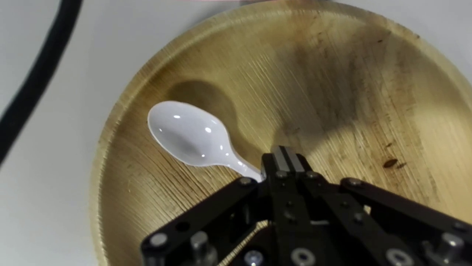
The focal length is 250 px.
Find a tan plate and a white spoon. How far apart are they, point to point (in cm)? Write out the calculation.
Tan plate: pixel (250, 78), depth: about 17.3 cm
White spoon: pixel (190, 135), depth: about 17.3 cm
Offset in the image plane: about 5.7 cm
Depth offset = 17.3 - 17.3 = 0.0 cm
Straight-line distance = sqrt(offset in the image plane^2 + depth offset^2) = sqrt(5.7^2 + 0.0^2) = 5.7 cm
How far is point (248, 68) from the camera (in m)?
0.173
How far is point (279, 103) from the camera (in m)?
0.173
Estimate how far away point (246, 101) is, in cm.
17.5
